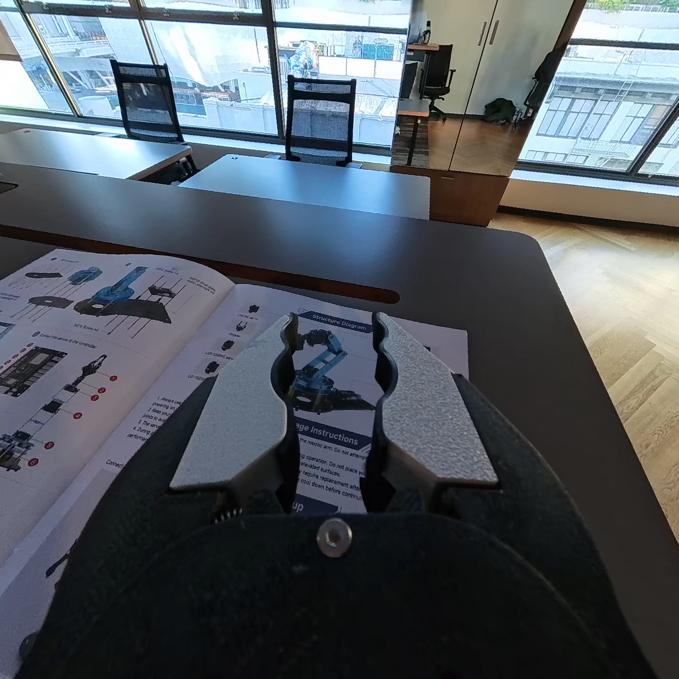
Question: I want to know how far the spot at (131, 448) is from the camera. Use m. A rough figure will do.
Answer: Depth: 0.16 m.

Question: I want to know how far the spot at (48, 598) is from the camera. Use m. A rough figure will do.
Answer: Depth: 0.12 m.

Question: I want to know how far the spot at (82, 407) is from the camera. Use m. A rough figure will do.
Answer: Depth: 0.17 m.

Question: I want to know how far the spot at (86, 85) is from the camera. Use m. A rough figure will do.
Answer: Depth: 3.06 m.

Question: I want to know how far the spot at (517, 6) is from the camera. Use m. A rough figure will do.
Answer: Depth: 1.67 m.

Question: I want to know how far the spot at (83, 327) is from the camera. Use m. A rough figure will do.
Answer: Depth: 0.21 m.

